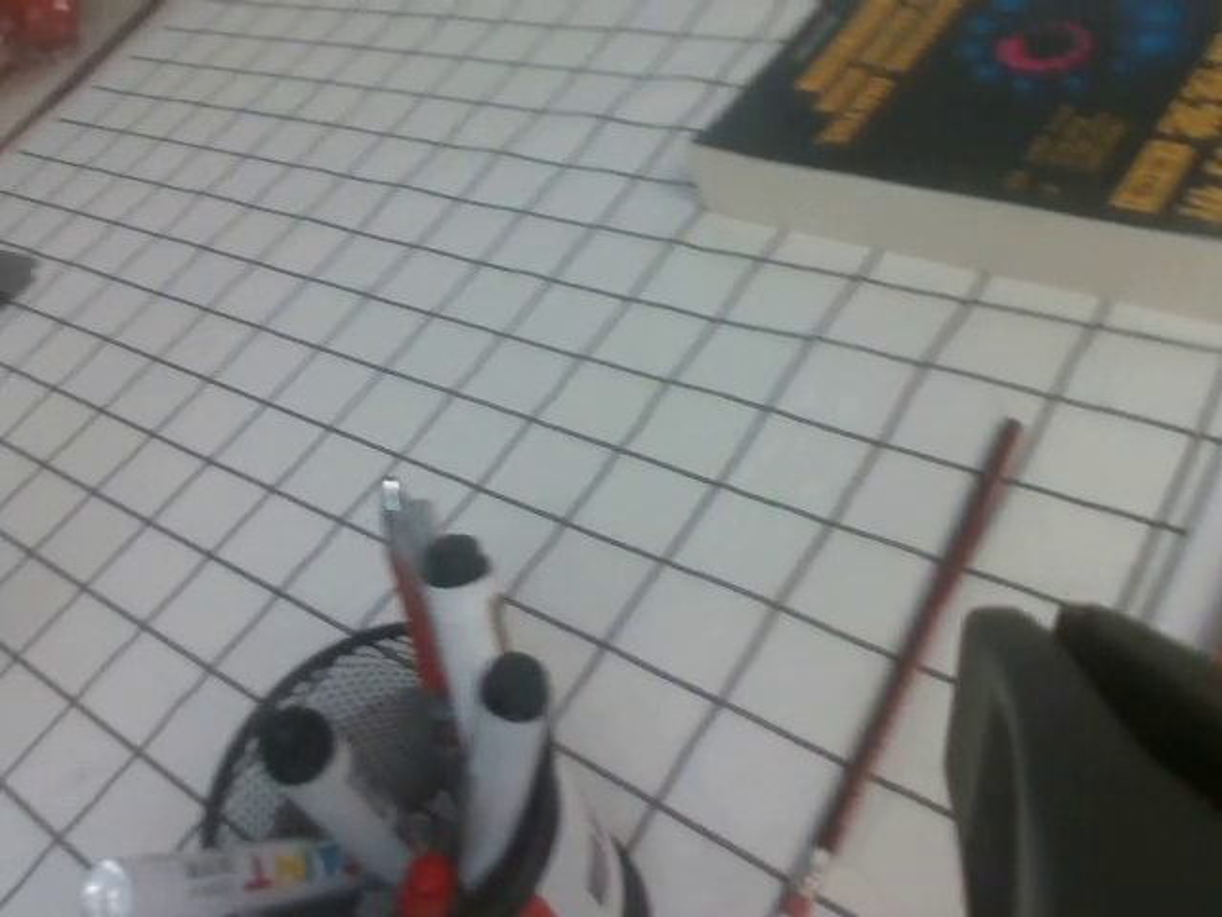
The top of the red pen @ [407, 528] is fourteen centimetres above the table.
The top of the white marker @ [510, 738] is fourteen centimetres above the table.
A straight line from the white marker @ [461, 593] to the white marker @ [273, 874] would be eight centimetres long.
